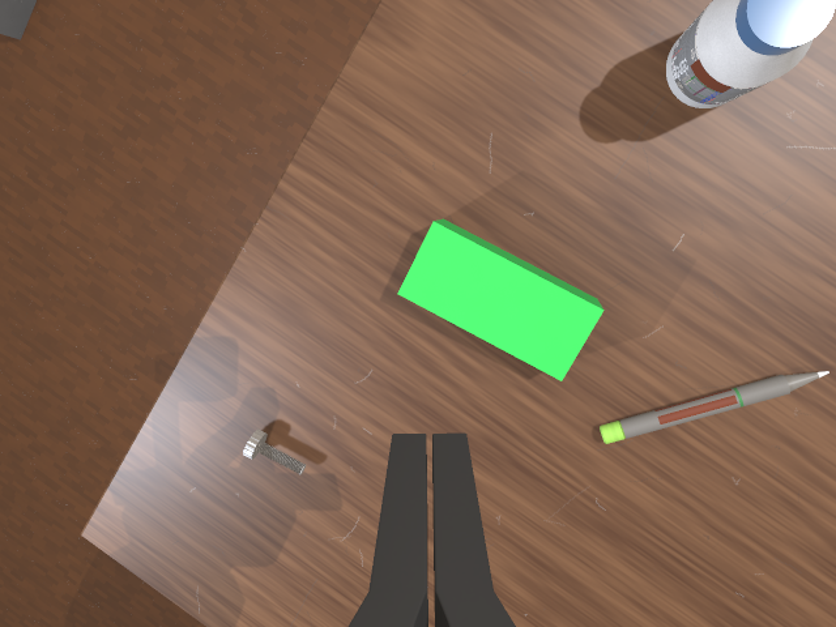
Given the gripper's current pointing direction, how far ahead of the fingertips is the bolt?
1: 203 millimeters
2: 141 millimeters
1
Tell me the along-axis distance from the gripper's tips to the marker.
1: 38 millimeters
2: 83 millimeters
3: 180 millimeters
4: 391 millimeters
3
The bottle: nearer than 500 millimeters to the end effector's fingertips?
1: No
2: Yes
2
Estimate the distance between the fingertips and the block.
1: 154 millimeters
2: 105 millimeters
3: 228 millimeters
3
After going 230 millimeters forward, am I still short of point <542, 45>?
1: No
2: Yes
2
